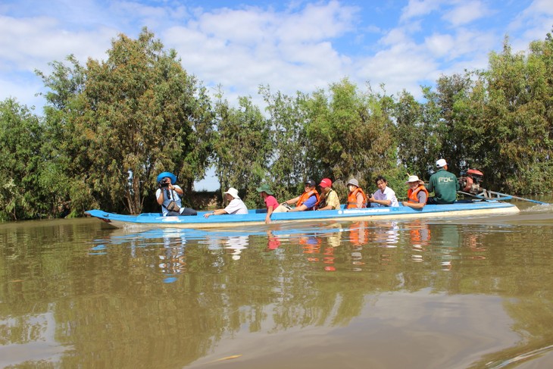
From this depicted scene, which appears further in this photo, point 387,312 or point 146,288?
point 146,288

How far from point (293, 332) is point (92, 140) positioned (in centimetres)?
1951

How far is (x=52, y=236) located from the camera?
9672mm

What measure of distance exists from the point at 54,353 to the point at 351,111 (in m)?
20.9

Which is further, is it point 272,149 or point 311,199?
point 272,149

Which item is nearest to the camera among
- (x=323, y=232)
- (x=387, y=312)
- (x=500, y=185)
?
(x=387, y=312)

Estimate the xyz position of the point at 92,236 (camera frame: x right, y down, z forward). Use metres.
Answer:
(-3.93, 1.10, 9.12)

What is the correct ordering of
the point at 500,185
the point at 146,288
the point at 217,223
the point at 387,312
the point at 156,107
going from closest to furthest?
the point at 387,312
the point at 146,288
the point at 217,223
the point at 156,107
the point at 500,185

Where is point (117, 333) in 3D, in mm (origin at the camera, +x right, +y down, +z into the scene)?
(-909, 855, 2441)

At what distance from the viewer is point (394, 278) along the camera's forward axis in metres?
3.48

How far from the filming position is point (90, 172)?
822 inches

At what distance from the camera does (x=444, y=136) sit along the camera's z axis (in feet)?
86.2

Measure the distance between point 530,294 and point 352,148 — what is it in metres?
19.8

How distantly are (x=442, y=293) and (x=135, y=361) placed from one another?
6.74 ft

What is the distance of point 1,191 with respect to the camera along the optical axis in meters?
20.7

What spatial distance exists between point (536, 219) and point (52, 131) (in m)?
21.6

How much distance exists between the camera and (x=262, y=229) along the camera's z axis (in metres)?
8.73

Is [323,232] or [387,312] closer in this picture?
[387,312]

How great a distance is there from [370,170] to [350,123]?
2731 millimetres

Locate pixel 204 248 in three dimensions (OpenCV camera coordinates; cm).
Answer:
(-99, 88, 585)

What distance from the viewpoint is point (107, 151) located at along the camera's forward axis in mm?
19969

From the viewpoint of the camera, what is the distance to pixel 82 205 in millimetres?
20797

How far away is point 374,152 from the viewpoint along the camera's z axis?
73.0 feet
